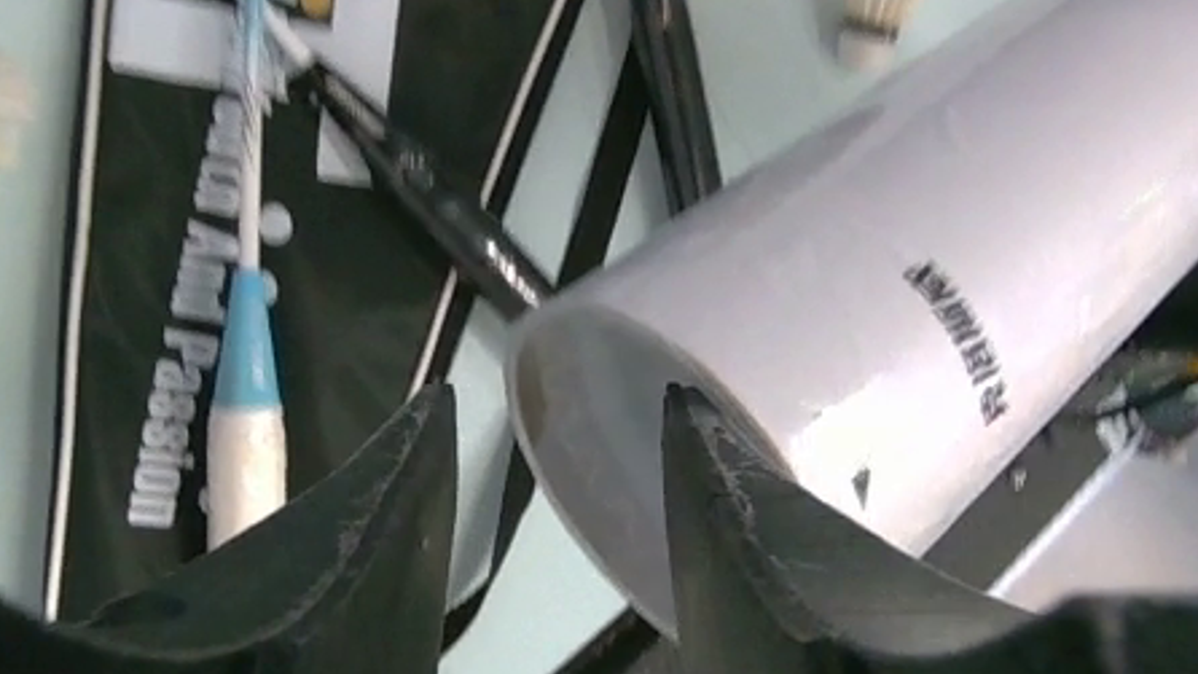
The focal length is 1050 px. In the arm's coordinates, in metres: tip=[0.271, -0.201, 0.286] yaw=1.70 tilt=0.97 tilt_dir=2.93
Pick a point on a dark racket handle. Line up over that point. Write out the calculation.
Dark racket handle: pixel (484, 251)
Where the gripper would land: (504, 396)
Error right in the picture ≈ 0.079 m
Error up in the picture ≈ 0.034 m
Picture right, in the arm's axes = (cos(yaw), sin(yaw)) = (cos(1.70), sin(1.70)) = (-0.129, 0.992)
Picture up, in the arm's axes = (-sin(yaw), cos(yaw)) = (-0.992, -0.129)
Move = error right × picture right + error up × picture up = 0.079 × (-0.129, 0.992) + 0.034 × (-0.992, -0.129) = (-0.044, 0.074) m
Target = tip + move = (0.271, -0.201) + (-0.044, 0.074) = (0.227, -0.127) m
Distance to move = √((-0.044)² + 0.074²) = 0.086 m
Already lined up (within 0.02 m)? 0.086 ≥ 0.02, so no
